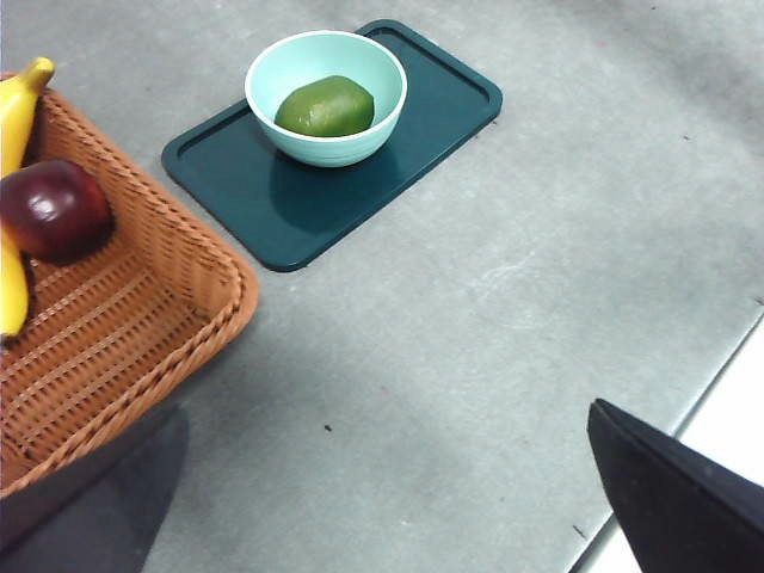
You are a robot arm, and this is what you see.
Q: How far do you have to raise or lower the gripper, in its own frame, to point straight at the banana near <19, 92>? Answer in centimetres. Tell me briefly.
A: You'd move 6.6 cm up.
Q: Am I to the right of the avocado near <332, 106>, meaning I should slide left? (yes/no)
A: Yes.
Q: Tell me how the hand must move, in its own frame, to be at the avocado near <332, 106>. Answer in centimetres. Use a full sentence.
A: Move the gripper 4.6 cm left, 5.5 cm up and 33.3 cm forward.
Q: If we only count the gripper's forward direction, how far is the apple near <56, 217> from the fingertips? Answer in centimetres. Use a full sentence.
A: The forward distance from the fingertips along the tool axis to the apple near <56, 217> is 23.2 cm.
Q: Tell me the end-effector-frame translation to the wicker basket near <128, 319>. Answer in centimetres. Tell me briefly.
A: Move 17.8 cm left, 7.8 cm down and 23.2 cm forward.
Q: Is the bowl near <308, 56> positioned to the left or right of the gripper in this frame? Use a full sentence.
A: To center on the bowl near <308, 56>, the arm must translate left.
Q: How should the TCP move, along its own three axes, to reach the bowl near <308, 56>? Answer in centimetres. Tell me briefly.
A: Move 6.8 cm left, 9.2 cm up and 37.4 cm forward.
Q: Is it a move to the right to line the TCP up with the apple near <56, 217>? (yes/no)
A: No.
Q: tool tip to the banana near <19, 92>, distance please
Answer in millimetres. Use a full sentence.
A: From the end effector fingertips to the banana near <19, 92> it is 392 mm.
